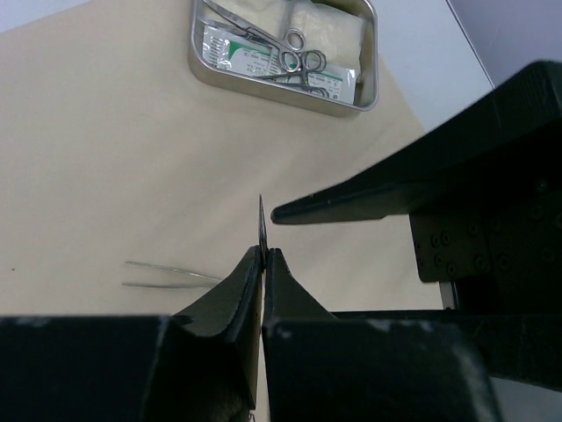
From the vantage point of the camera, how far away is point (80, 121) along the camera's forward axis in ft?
1.052

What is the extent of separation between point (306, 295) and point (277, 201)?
0.315 meters

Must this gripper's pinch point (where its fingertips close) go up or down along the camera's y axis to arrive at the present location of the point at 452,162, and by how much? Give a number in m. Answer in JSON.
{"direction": "up", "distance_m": 0.036}

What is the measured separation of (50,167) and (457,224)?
1.071ft

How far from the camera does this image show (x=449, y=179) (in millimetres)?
135

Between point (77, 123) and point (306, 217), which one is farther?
point (77, 123)

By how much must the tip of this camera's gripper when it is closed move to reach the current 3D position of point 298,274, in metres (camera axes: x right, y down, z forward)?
(0.027, 0.053, 0.256)

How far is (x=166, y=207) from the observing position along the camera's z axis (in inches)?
13.70

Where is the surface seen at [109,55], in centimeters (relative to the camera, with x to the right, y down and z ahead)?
(-16.8, -15.7, 33.8)

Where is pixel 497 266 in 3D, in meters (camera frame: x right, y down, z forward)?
(0.083, 0.020, 0.130)

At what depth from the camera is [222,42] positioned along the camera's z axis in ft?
1.254

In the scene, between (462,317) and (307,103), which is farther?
(307,103)

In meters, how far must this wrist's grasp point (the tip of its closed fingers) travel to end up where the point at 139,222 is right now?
0.227

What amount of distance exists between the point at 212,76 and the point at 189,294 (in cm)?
23.0

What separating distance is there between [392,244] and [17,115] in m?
0.444

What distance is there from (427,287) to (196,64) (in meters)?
0.423

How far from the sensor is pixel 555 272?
10.9 cm

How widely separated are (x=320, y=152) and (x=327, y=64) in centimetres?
11.2

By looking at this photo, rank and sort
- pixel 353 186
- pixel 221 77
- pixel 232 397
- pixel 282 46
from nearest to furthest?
pixel 232 397 < pixel 353 186 < pixel 221 77 < pixel 282 46

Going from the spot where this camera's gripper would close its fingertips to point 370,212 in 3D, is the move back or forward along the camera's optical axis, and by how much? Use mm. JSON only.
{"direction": "forward", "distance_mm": 22}

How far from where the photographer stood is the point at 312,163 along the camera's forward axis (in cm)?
43.3

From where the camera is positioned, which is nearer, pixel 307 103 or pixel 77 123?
pixel 77 123

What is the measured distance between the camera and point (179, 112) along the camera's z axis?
36.5cm

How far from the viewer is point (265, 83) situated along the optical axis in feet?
1.255

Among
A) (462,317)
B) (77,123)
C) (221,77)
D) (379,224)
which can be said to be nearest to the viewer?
(462,317)

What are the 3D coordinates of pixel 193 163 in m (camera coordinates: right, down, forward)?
(-0.090, -0.054, 0.366)

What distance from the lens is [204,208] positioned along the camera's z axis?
1.199 ft
